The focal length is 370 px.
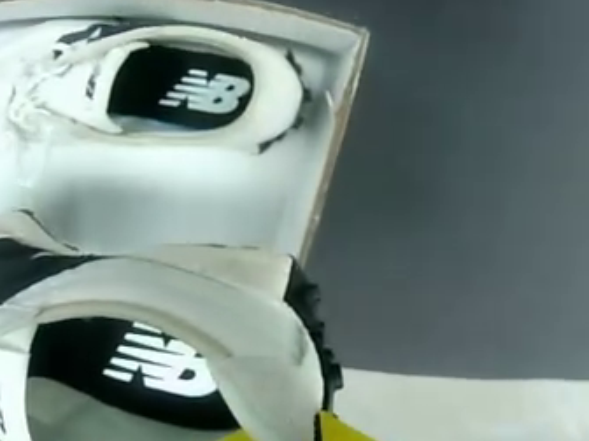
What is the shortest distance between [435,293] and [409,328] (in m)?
0.049

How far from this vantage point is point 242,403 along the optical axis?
0.293 feet

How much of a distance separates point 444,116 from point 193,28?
0.724 feet

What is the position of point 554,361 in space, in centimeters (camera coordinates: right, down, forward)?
(39.8, 19.8, 43.1)

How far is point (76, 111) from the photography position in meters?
0.178

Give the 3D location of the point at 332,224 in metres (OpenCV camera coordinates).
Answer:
(0.034, 0.004, 0.330)

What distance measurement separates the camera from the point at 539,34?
10.88 inches

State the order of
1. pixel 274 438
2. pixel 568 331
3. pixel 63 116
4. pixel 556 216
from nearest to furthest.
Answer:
pixel 274 438 → pixel 63 116 → pixel 556 216 → pixel 568 331

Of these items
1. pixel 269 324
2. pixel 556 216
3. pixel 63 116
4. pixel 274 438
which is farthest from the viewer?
pixel 556 216

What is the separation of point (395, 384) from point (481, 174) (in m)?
1.412

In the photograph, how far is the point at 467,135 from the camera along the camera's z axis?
1.017 feet

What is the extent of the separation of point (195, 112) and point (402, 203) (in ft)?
0.639

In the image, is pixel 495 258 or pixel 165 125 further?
pixel 495 258

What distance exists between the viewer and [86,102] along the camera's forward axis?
17.2 centimetres

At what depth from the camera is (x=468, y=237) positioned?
13.60 inches

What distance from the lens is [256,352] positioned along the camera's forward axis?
0.329 ft

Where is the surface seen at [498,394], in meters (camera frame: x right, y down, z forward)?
(1.095, 0.888, 1.589)

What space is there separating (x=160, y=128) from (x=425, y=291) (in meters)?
0.292

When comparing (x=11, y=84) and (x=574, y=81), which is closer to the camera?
(x=11, y=84)

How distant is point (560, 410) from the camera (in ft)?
5.694

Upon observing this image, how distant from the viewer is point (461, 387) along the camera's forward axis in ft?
5.037

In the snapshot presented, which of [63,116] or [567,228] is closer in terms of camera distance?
[63,116]

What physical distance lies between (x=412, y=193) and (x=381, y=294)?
10.7 cm
